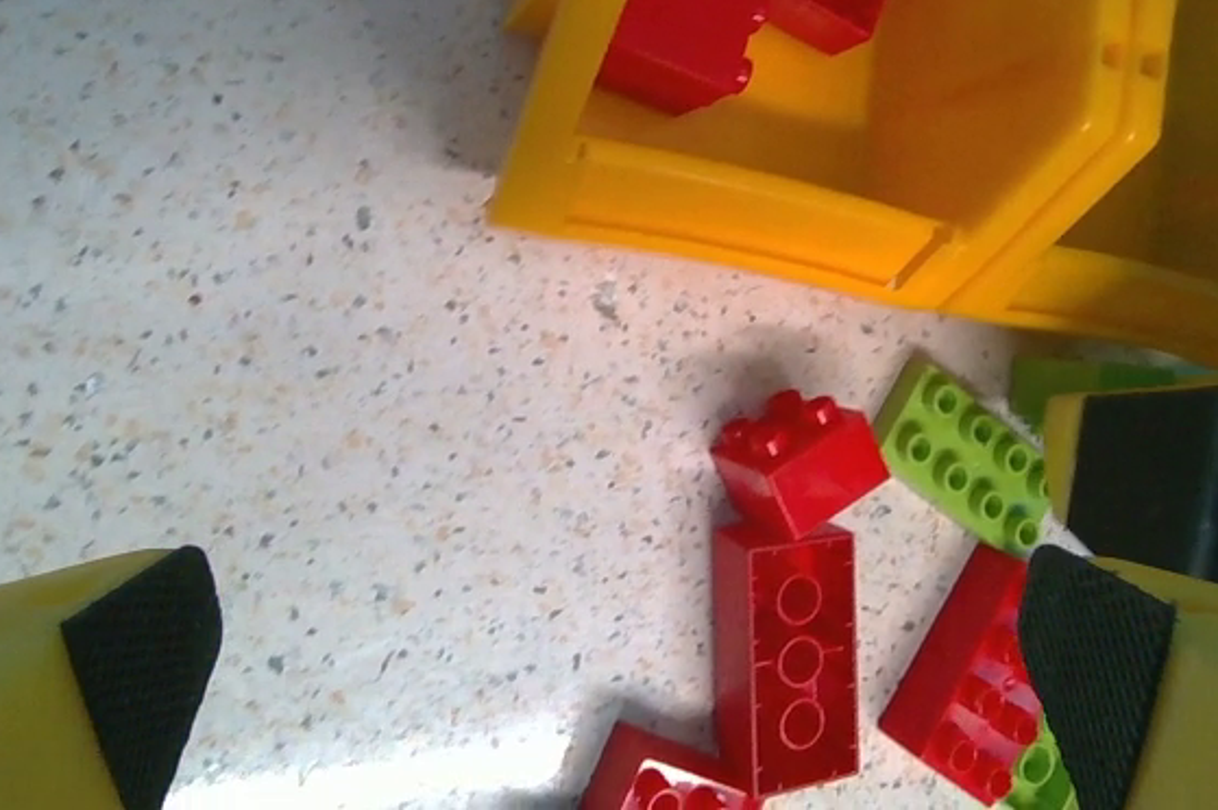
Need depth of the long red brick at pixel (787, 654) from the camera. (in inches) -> 9 in
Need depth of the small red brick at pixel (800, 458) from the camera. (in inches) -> 8 in
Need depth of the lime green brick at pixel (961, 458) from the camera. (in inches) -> 10 in
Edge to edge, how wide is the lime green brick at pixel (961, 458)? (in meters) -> 0.03 m
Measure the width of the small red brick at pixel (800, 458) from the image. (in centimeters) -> 4 cm
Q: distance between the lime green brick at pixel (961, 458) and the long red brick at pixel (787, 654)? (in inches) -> 3 in
